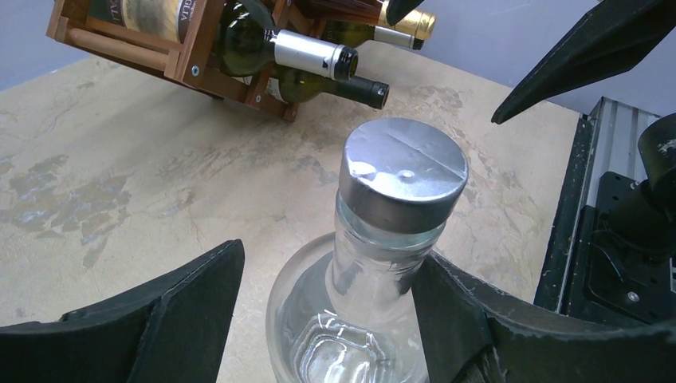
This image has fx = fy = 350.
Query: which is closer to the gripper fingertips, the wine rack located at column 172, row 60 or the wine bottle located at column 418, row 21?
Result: the wine rack
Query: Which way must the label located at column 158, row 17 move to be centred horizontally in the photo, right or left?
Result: right
